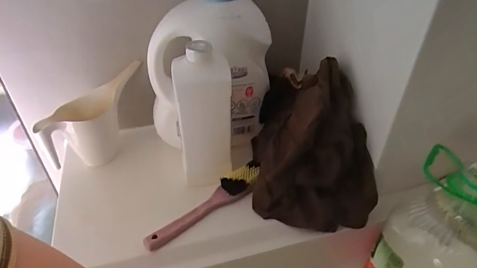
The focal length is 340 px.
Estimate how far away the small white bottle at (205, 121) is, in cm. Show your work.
Opposite edges: (196, 39), (215, 183)
Real size ≈ 22.1 cm
Apparent size = √((215 − 196)² + (183 − 39)²) = 145 px
Distance = focal length × real size / apparent size = 340 × 22.1 / 145 = 51.8 cm
